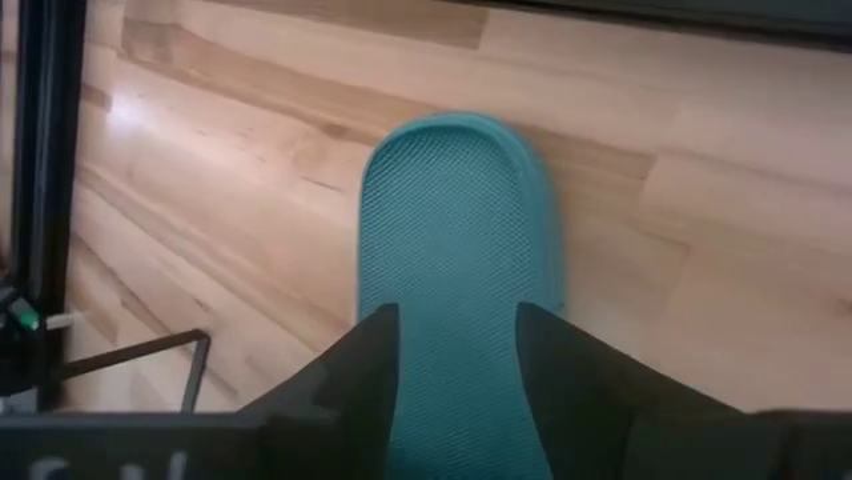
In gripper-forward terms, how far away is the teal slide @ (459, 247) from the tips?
5.5cm.
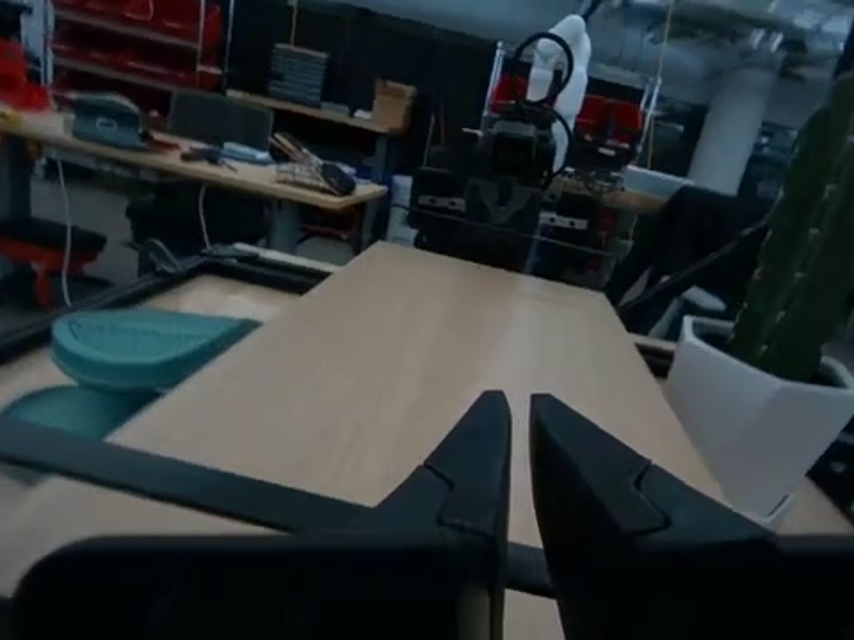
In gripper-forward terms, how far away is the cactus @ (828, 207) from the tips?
31.3cm.
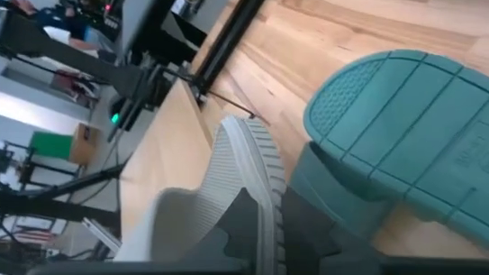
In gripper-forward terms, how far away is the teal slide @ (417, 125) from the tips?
10.0cm.
